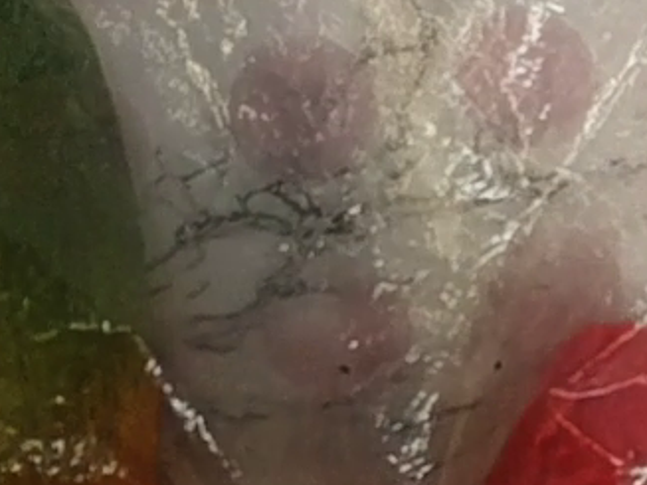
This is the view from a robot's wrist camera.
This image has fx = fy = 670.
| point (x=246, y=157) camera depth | 0.12 m. |
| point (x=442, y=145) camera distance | 0.12 m. |
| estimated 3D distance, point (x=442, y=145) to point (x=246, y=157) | 0.03 m. |
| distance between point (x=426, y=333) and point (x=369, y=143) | 0.04 m. |
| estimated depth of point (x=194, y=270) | 0.12 m. |
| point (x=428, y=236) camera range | 0.12 m. |
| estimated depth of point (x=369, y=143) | 0.12 m. |
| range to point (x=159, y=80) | 0.12 m. |
